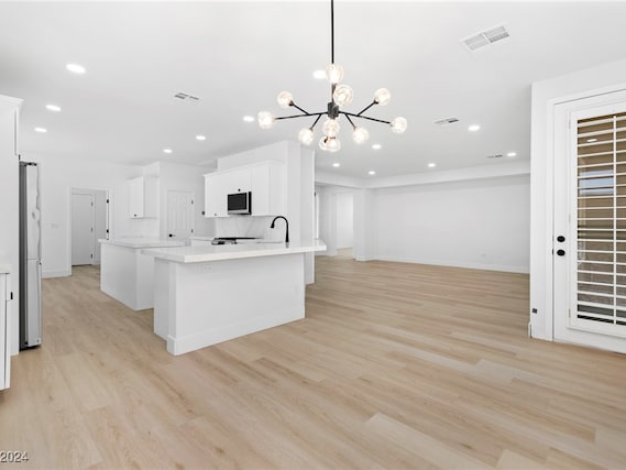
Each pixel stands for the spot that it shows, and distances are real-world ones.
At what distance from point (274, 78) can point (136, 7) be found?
4.39ft

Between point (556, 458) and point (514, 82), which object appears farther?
point (514, 82)

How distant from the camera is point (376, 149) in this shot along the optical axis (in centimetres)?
642

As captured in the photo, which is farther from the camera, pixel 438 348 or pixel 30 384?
pixel 438 348

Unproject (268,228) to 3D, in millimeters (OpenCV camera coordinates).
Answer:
(-837, -124, 6178)

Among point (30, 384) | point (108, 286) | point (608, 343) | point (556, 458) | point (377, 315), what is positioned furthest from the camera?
point (108, 286)

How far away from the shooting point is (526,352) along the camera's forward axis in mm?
2948

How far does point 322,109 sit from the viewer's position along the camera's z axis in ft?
13.4

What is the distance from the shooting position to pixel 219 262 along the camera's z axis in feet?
10.7

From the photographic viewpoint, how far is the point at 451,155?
6946 mm

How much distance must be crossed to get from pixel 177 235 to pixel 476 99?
6.92 metres

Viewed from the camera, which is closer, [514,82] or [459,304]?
[514,82]

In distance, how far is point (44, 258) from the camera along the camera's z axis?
7060mm

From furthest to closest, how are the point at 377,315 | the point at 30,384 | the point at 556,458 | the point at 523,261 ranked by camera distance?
1. the point at 523,261
2. the point at 377,315
3. the point at 30,384
4. the point at 556,458

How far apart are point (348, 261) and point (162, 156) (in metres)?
6.11

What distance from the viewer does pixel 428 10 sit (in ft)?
7.25

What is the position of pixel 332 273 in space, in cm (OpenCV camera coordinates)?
(49, 95, 791)

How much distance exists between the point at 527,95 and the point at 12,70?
5.41 metres

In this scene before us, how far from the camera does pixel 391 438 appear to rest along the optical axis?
178cm

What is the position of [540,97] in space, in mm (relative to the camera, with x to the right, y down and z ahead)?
(2353, -1419, 3300)

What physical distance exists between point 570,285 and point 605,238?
0.53 m

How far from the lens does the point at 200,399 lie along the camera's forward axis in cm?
219

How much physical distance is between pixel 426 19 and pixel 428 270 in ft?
22.9
